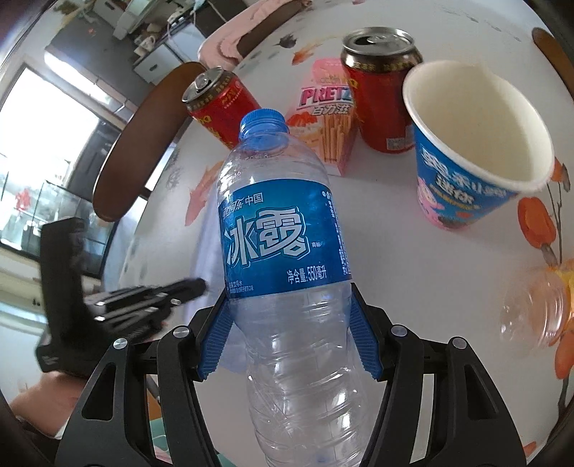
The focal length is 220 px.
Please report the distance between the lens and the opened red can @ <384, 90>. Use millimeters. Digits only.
114
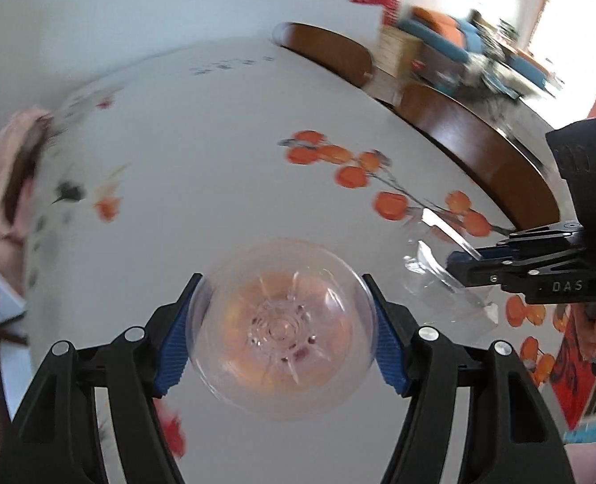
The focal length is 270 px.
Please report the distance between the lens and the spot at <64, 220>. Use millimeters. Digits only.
310
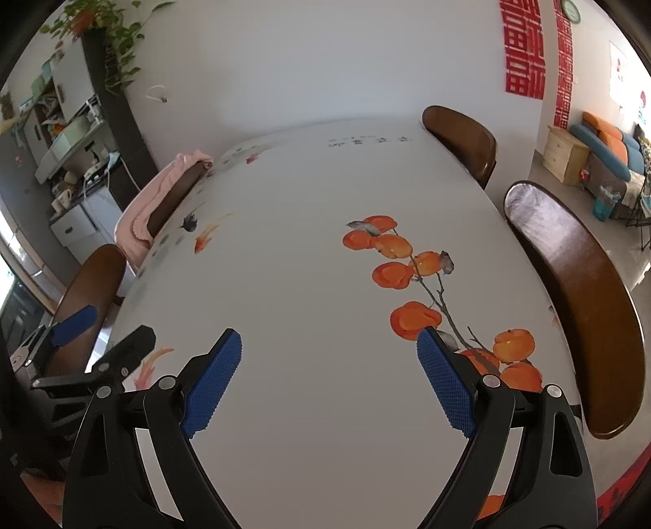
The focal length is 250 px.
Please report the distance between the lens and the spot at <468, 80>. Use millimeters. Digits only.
666
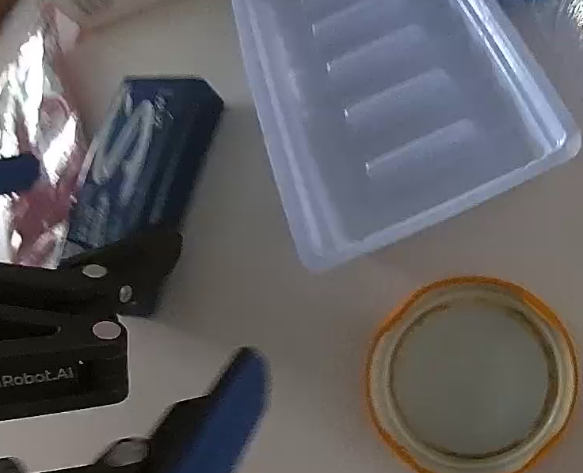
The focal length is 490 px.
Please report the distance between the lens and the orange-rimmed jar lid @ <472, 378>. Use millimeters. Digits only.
123
